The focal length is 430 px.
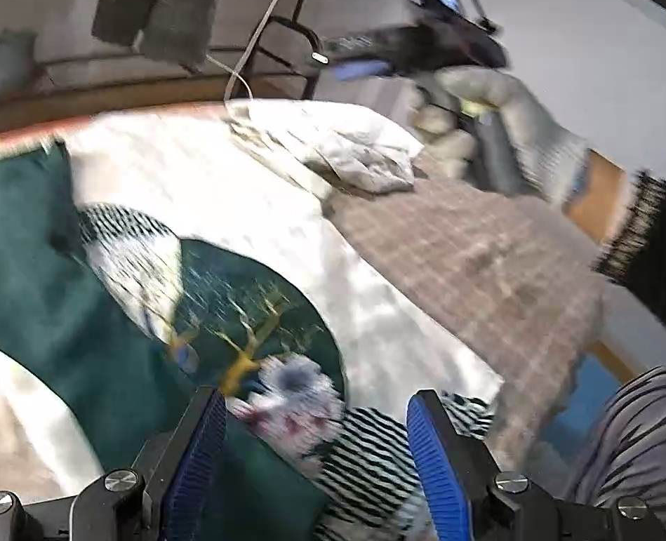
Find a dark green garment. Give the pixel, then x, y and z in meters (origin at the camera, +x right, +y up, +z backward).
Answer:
(54,307), at (-0.204, -0.025, -0.268)

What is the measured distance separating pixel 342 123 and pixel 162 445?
64.3 centimetres

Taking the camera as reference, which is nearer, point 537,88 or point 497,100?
point 497,100

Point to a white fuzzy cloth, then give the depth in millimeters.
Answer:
(242, 195), 465 millimeters

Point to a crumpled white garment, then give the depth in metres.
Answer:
(362, 154), 0.592 metres

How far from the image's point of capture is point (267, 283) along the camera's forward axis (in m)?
0.38

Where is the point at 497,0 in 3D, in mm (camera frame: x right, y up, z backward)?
(571, 931, -1192)

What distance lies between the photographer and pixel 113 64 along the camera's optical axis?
2.998 ft

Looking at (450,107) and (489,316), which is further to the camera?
(489,316)

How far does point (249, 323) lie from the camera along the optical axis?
0.34 m

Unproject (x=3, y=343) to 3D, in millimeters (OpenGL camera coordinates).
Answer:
(-228, -48, -231)

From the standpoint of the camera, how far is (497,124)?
11.46 inches

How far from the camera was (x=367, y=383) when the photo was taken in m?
0.33

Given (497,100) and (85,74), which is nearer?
(497,100)

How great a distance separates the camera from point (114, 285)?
1.045 ft

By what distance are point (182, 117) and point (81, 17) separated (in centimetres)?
98.3

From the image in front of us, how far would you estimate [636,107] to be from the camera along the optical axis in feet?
3.41

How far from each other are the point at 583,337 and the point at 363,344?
1.122 ft

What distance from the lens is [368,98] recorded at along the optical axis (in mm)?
1626

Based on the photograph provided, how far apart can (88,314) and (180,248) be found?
11.7 cm
